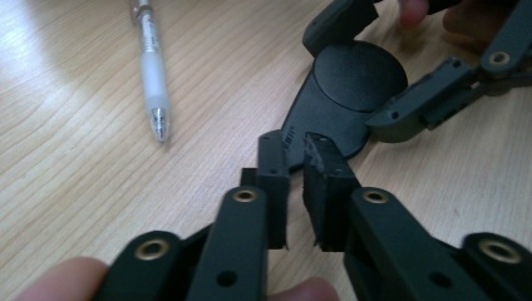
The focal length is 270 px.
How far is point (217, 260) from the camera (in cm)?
5.2
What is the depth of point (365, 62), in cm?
12.4
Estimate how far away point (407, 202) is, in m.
0.119
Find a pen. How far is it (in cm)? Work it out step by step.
Location: (152, 65)
Edge pixels: (142, 72), (163, 68)
Size in pixels = sqrt((163 - 142)^2 + (72 - 68)^2) = 21 px
Physical size: about 1.1 cm
Depth = focal length * physical size / size in pixels = 270 * 1.1 / 21 = 14.1 cm
